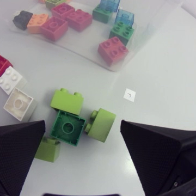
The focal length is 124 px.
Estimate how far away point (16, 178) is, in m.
0.052
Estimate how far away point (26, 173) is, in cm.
6.6
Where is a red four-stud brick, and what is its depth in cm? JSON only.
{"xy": [112, 50], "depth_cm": 12.7}
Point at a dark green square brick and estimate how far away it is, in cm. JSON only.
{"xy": [66, 128], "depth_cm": 13.2}
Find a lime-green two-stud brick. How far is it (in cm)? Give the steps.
Location: (67, 101)
Edges: (53, 96), (81, 105)
Apparent size = √((81 - 53)² + (105 - 96)²) = 29 px
True size ≈ 3.1 cm
Depth = focal length · true size / apparent size = 124 · 3.1 / 29 = 13.3 cm
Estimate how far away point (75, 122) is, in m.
0.132
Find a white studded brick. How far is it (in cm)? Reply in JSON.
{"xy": [13, 79], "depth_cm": 14.3}
